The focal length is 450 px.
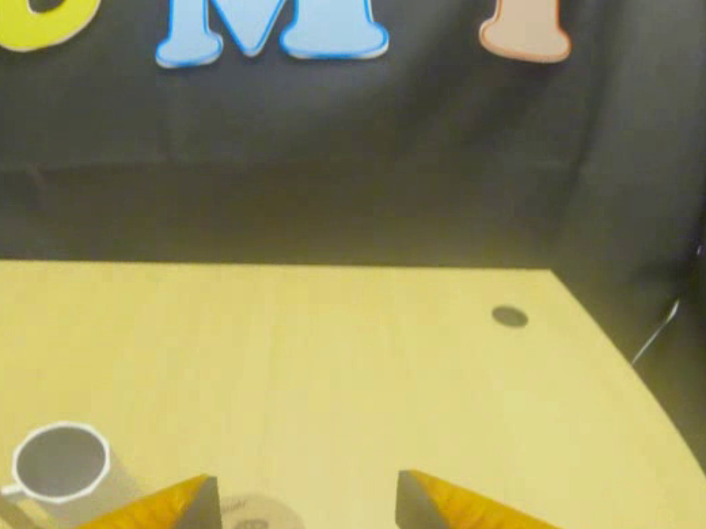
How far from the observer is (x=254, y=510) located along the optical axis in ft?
0.874

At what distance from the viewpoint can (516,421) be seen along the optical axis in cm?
37.7

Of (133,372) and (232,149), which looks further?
(232,149)

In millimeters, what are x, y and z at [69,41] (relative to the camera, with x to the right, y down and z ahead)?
(-445, -445, 549)

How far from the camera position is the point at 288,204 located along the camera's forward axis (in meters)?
0.678

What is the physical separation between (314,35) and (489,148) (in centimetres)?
30.7

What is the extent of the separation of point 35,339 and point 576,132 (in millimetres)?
836

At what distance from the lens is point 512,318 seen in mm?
567

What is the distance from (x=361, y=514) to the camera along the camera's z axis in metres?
0.274

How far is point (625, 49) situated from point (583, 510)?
70.6 cm

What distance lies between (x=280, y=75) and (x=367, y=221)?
281 millimetres

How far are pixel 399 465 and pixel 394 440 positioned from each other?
1.25 inches

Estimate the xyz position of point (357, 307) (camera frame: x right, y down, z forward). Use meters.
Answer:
(0.007, 0.062, 0.580)

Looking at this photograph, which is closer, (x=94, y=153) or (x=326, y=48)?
(x=326, y=48)

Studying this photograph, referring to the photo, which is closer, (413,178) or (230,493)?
(230,493)

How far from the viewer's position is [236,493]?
280 mm

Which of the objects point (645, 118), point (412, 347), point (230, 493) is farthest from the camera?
point (645, 118)

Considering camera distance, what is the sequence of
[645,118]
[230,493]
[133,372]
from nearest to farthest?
[230,493] → [133,372] → [645,118]

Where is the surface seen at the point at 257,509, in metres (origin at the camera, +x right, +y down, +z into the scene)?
(-0.064, 0.196, 0.268)

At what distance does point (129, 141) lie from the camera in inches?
24.98

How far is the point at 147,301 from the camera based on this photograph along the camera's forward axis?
56.1 centimetres

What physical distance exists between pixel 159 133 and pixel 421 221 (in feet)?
1.427

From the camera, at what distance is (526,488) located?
298 millimetres
